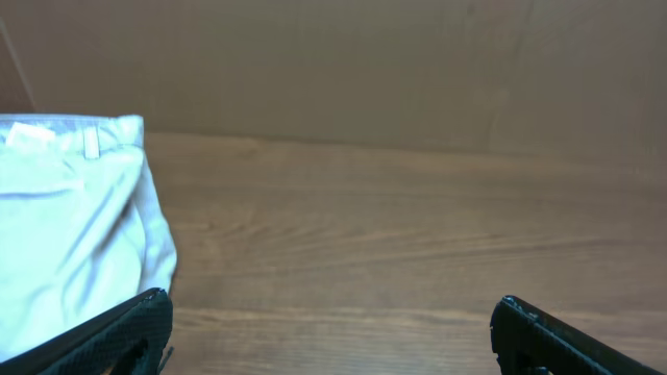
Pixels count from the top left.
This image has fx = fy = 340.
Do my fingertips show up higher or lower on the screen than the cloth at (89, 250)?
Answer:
lower
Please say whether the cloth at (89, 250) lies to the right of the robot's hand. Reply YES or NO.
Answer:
NO
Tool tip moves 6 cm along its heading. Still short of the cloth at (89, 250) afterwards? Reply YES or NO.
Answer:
YES
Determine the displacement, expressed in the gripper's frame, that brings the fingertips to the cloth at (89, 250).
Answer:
left by 18.3 cm; down by 7.9 cm; forward by 13.3 cm
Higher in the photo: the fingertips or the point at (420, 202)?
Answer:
the point at (420, 202)
